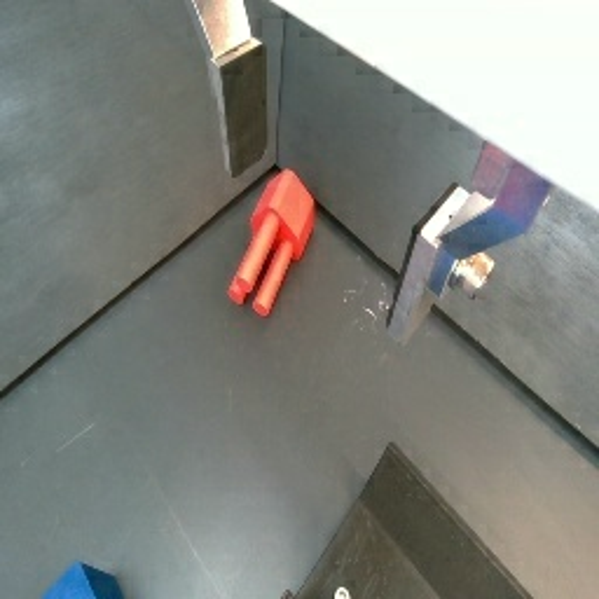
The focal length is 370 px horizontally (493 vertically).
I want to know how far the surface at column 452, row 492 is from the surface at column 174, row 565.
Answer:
204 mm
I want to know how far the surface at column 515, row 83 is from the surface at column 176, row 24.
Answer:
380 mm
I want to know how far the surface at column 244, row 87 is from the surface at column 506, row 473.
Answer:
276 mm
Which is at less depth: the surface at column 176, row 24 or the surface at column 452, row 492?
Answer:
The surface at column 452, row 492 is closer.
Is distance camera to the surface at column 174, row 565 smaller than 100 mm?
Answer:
no
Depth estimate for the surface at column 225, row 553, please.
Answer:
About 254 mm from the camera.
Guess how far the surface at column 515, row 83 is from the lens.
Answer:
That's 61 mm.
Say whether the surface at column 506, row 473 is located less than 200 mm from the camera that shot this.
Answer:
no
